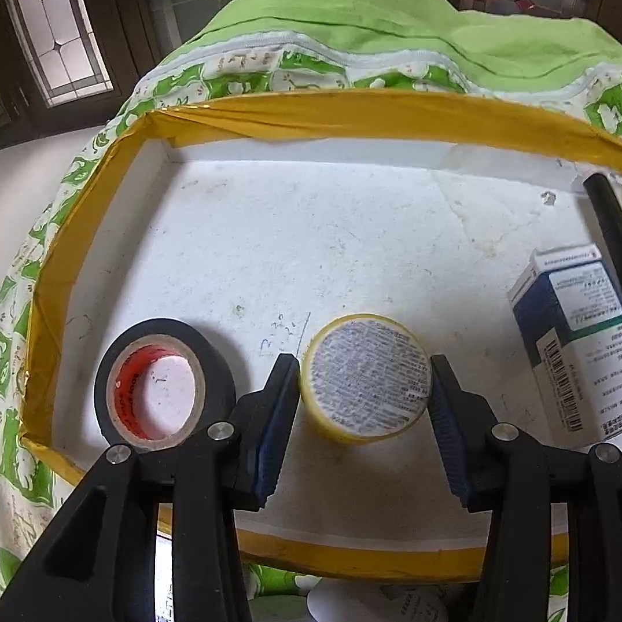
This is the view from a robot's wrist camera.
Depth comparison of the black tape roll at [163, 385] and the small yellow round tin at [365, 378]: the farther is the black tape roll.
Side to side, the width of the small yellow round tin at [365, 378] is about 3.9 centimeters.
The distance between the lens and the blue-and-white medicine box at [586, 340] is 10.7 centimeters.
